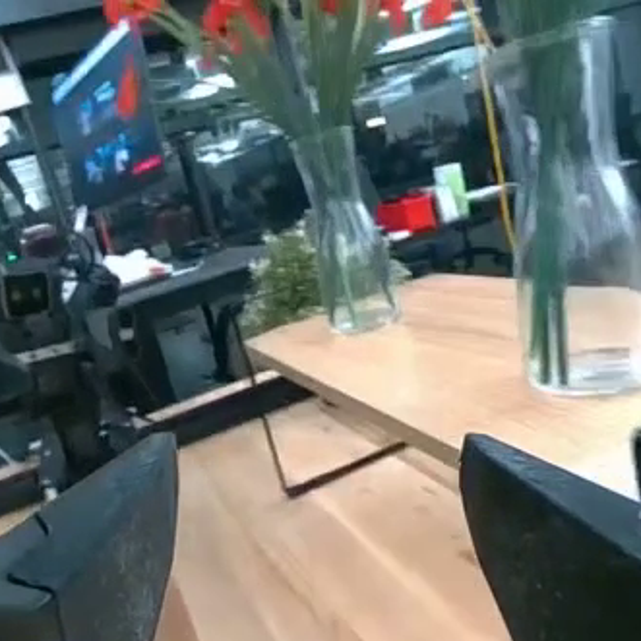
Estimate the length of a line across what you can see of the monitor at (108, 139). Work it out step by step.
Real size ≈ 31.3 cm
Endpoints: (91, 49), (119, 197)
Apparent size = √((119 − 91)² + (197 − 49)²) = 151 px
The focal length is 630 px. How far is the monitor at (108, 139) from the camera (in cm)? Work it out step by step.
Depth = focal length × real size / apparent size = 630 × 31.3 / 151 = 130.6 cm
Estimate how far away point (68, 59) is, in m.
3.298
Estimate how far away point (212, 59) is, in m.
0.419
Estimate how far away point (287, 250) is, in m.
0.693
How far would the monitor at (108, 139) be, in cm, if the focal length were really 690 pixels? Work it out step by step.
Depth = focal length × real size / apparent size = 690 × 31.3 / 151 = 143.0 cm
